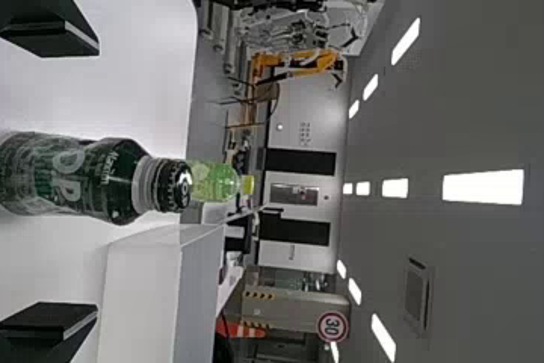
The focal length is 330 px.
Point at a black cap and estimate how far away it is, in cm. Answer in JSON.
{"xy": [174, 179], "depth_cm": 22.1}
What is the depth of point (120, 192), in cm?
21.2
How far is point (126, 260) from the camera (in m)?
0.39
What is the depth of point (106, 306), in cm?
39.3
